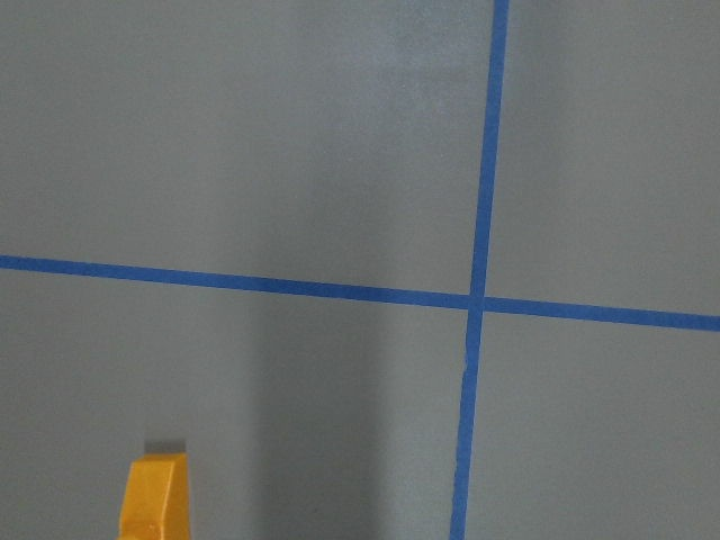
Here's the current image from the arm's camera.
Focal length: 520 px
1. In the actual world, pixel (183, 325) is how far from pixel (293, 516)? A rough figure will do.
0.15m
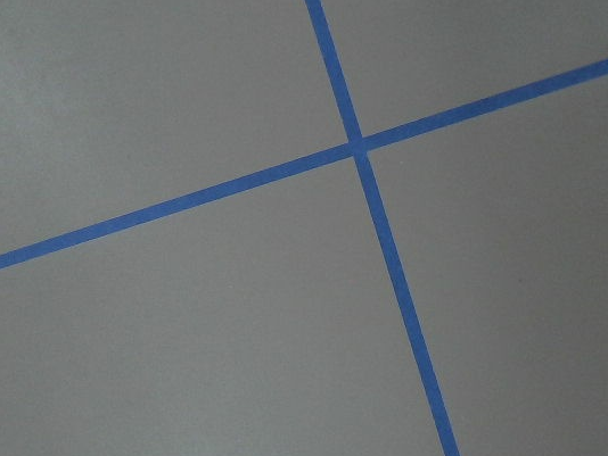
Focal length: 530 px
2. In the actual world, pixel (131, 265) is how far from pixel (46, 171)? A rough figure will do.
0.09m
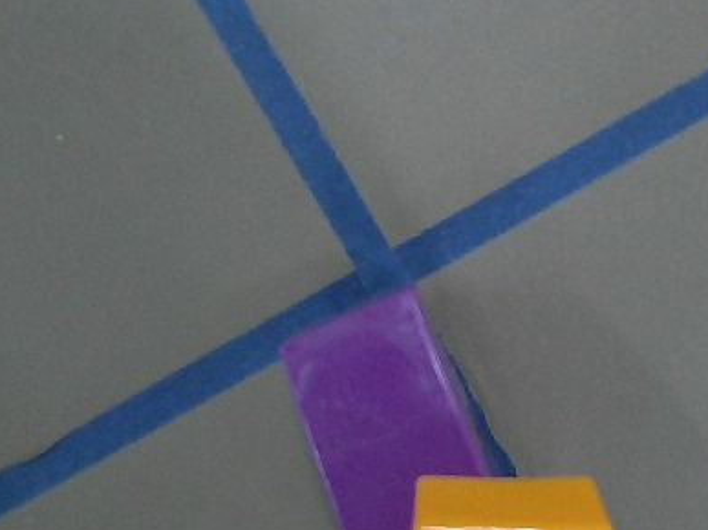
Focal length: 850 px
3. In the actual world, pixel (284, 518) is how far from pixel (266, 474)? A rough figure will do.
0.01m
